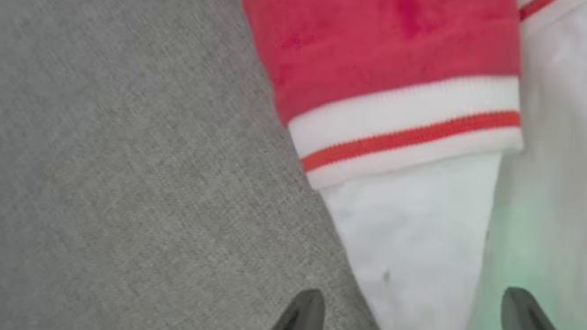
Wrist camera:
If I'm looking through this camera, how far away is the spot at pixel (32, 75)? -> around 6.9 in
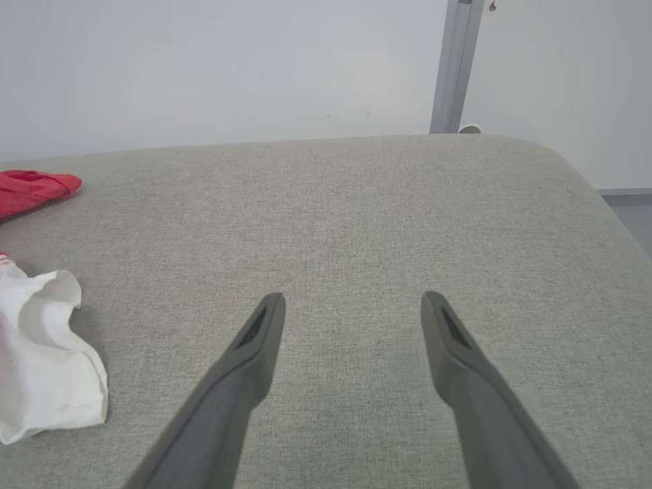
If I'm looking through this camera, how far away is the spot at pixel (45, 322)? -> around 7.9 in
